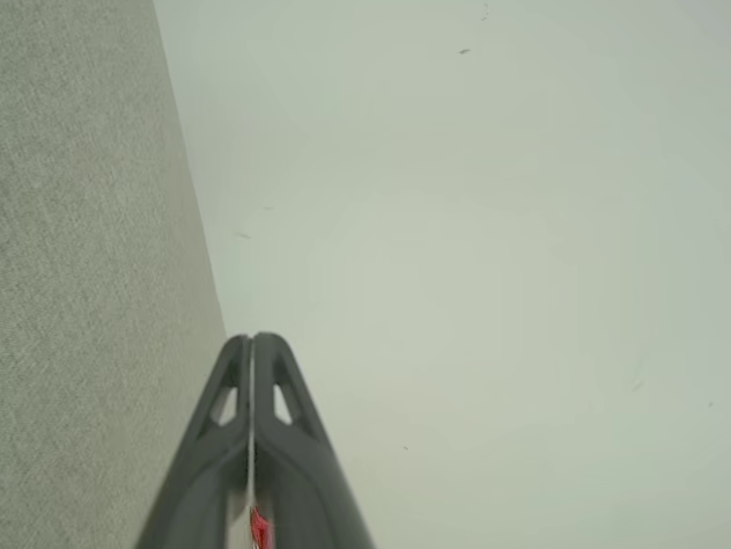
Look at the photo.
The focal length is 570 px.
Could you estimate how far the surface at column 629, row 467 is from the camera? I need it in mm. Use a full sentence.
The distance between the lens and the surface at column 629, row 467 is 885 millimetres.

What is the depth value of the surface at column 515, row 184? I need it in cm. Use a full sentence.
From where the picture was taken, the surface at column 515, row 184 is about 66.0 centimetres away.

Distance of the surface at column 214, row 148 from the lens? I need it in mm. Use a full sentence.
The distance from the camera to the surface at column 214, row 148 is 603 millimetres.

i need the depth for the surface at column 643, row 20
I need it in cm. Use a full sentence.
The surface at column 643, row 20 sits 58.9 centimetres from the camera.

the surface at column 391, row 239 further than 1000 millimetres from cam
No

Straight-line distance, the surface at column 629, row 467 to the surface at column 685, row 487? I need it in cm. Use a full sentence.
In the real scene, the surface at column 629, row 467 and the surface at column 685, row 487 are separated by 10.5 centimetres, point to point.

